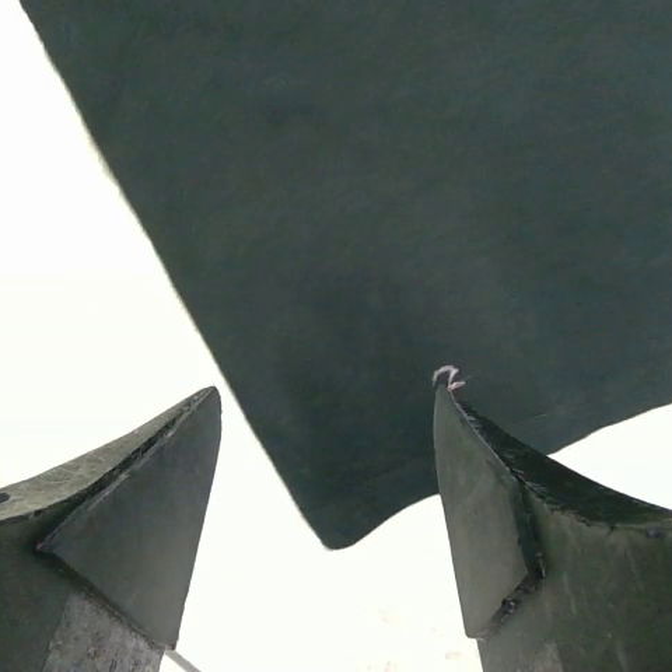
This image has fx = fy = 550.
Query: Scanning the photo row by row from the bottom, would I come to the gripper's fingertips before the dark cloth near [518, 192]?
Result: Yes.
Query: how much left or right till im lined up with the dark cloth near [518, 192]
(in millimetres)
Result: The off-center distance of the dark cloth near [518, 192] from the gripper centerline is 62 mm to the right.
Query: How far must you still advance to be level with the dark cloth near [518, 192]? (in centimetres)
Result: The axial distance from the jaws to the dark cloth near [518, 192] is 6.9 cm.
